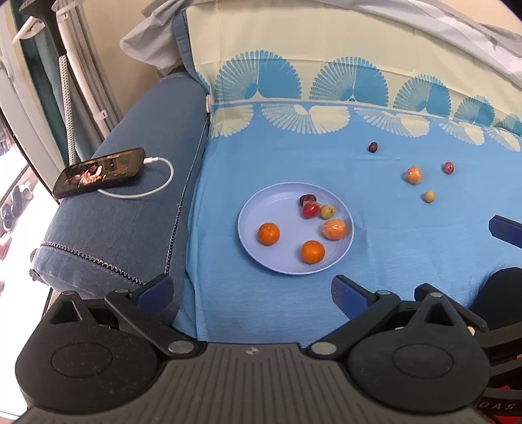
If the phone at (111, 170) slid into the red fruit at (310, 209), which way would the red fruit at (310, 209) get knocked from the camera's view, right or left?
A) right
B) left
A
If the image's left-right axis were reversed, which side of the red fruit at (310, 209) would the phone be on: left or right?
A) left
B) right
B
